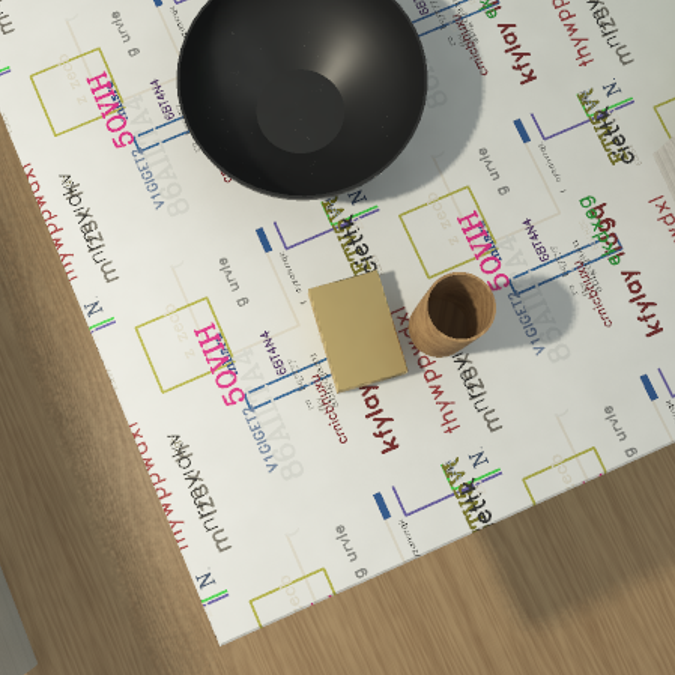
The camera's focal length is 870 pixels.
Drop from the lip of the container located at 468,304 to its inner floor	0.077 m
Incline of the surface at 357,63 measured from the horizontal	35°
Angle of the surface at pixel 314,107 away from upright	90°
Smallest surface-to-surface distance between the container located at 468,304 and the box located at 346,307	0.011 m
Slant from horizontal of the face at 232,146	40°
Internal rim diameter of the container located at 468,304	0.043 m
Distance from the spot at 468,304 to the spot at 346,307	0.087 m
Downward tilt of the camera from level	80°
